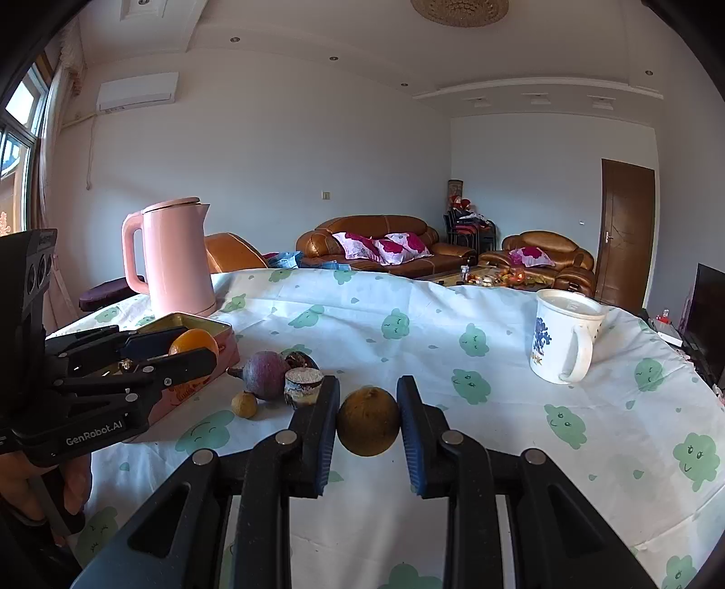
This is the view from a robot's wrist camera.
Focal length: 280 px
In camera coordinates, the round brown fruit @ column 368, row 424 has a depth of 9.9 centimeters.
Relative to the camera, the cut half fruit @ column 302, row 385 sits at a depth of 23.4 centimeters.
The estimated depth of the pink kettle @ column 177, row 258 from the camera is 40.5 centimeters.
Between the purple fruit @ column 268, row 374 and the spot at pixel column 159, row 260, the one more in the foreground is the purple fruit @ column 268, row 374.
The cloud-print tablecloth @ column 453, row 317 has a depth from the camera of 40.8 centimeters.
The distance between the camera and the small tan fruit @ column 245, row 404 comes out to 22.7 centimeters.
